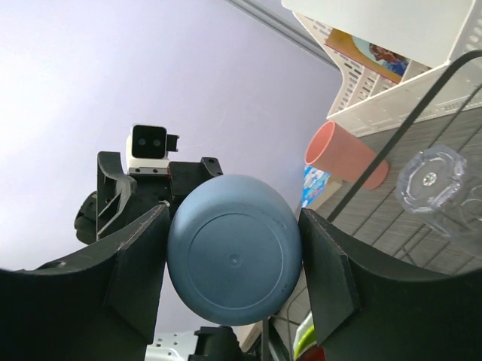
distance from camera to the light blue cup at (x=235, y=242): 4.5 in
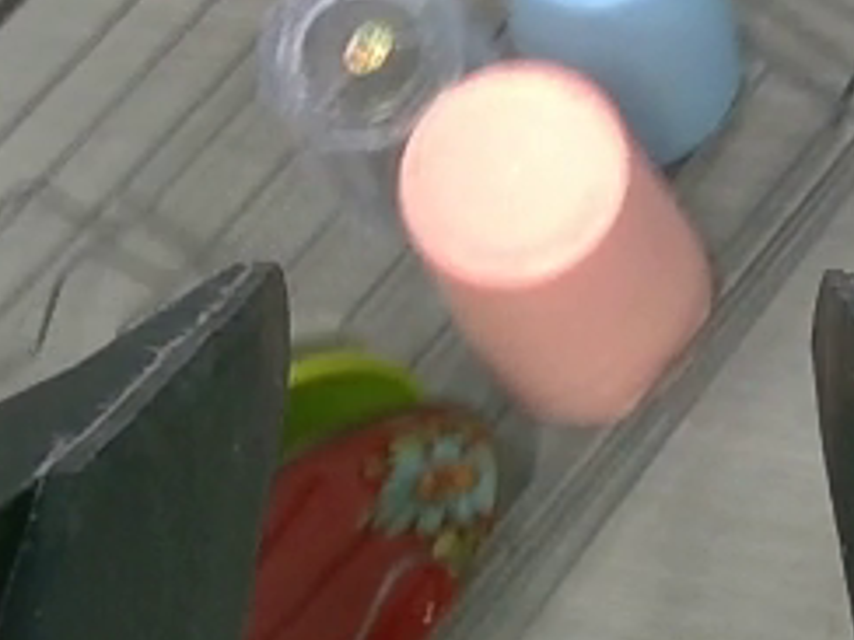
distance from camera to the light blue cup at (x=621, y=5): 15.5 in
